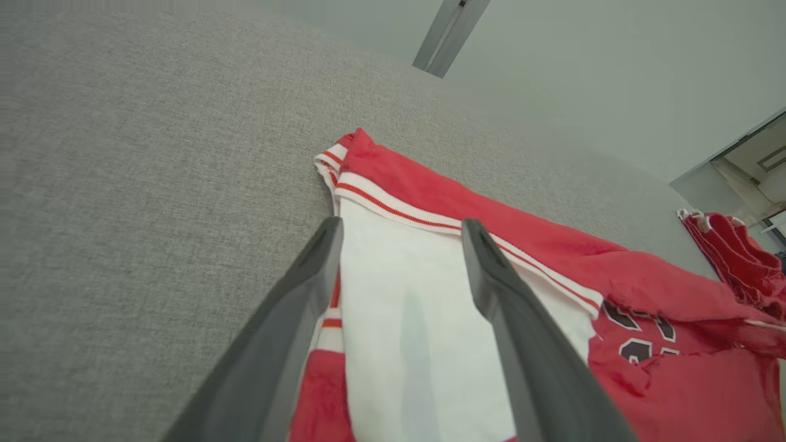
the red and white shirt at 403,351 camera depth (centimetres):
13
